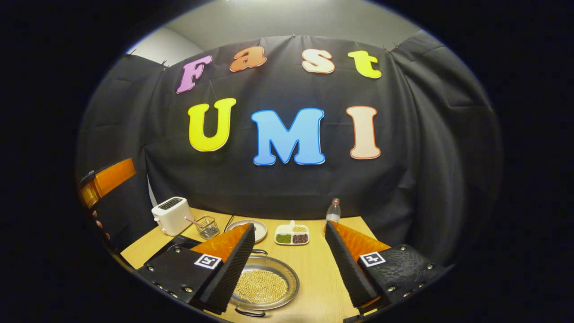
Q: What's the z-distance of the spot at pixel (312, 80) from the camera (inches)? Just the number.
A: 22.7
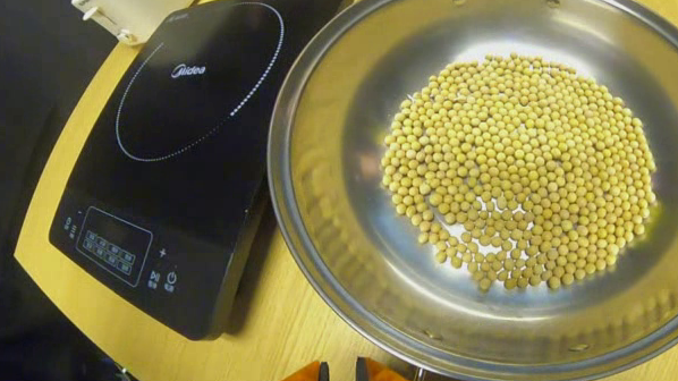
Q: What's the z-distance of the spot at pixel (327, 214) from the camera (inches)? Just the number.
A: 8.0
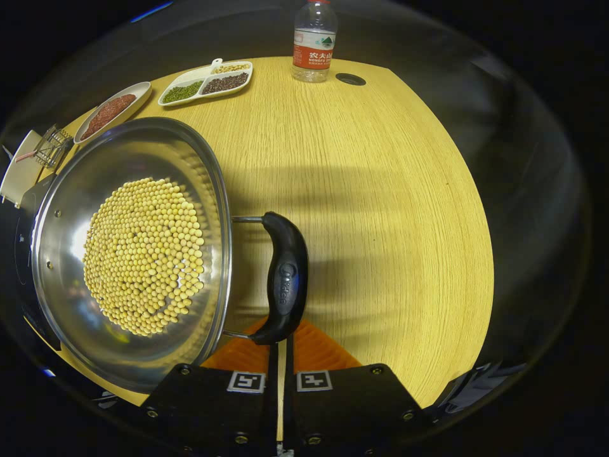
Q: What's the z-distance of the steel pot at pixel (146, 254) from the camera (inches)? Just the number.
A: 5.8
